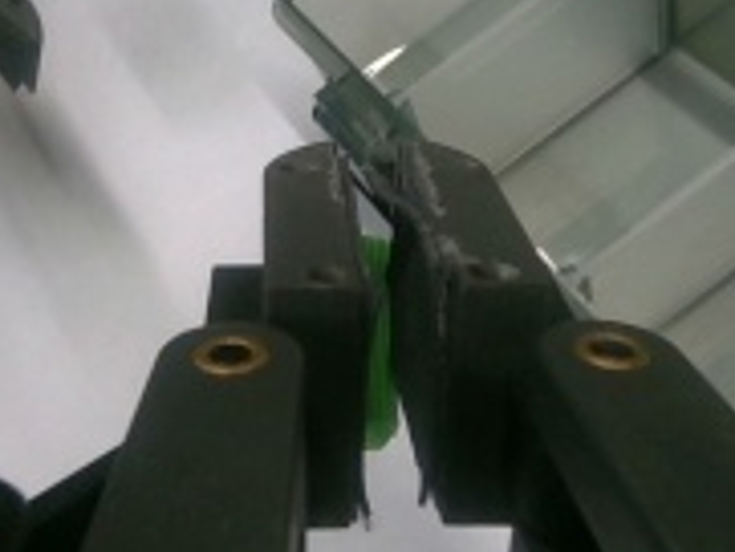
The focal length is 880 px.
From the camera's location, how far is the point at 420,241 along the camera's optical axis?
0.091m

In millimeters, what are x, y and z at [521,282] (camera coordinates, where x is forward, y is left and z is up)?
(82, -14, 0)

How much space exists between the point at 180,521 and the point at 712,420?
4.0 cm

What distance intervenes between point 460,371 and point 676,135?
12.7 cm

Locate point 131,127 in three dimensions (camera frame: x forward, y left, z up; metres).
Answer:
(0.239, 0.066, 0.041)

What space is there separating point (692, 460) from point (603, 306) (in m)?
0.085

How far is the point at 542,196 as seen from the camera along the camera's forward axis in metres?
0.192

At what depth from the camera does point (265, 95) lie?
230 millimetres

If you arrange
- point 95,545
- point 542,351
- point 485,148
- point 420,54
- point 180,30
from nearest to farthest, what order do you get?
1. point 95,545
2. point 542,351
3. point 485,148
4. point 420,54
5. point 180,30

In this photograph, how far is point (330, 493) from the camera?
0.085m

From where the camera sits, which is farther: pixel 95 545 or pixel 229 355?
pixel 229 355

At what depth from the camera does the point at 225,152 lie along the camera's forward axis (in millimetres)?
225

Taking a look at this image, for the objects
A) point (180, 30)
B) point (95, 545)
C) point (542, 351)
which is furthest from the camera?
point (180, 30)

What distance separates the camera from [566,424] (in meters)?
0.071

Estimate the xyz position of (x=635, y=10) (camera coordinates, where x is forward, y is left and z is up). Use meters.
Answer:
(0.181, -0.054, 0.054)

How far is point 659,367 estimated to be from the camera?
75 millimetres

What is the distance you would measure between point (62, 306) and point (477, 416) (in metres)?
0.161

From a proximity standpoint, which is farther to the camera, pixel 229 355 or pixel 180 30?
pixel 180 30

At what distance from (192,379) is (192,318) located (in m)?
0.136

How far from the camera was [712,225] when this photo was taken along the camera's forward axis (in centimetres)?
15.1

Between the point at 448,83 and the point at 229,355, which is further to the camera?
the point at 448,83

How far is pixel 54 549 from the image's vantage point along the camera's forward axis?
2.57 inches
